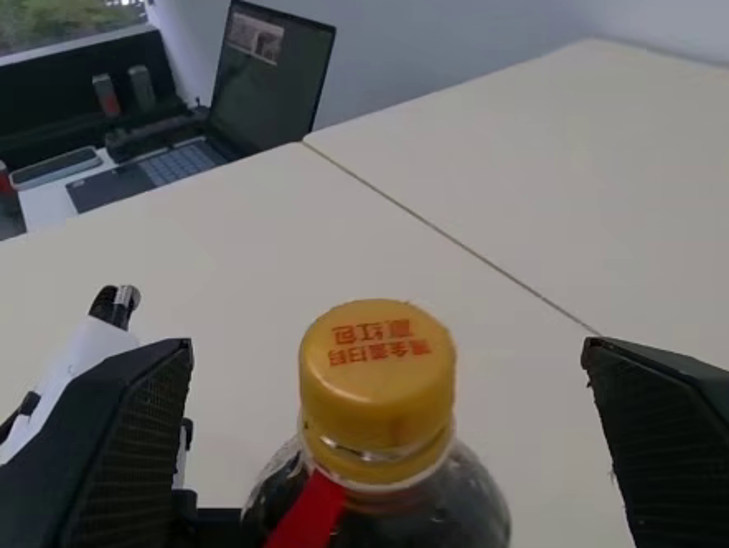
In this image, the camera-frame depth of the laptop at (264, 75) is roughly 91.5 centimetres.
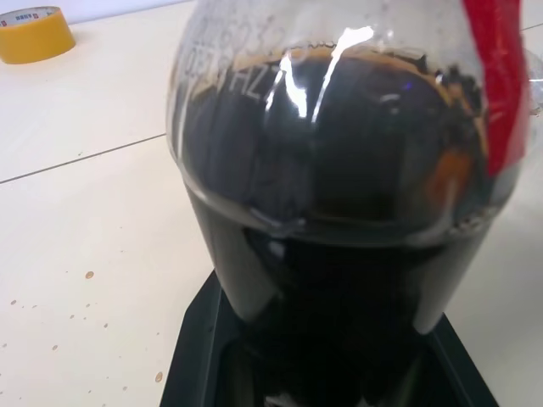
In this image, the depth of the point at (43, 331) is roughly 14.5 centimetres.
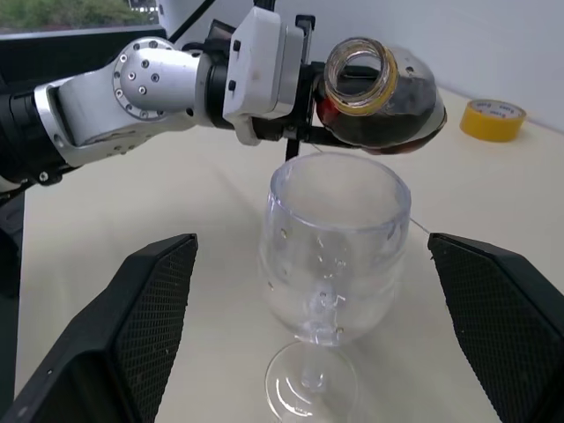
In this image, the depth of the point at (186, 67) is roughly 22.5 centimetres.
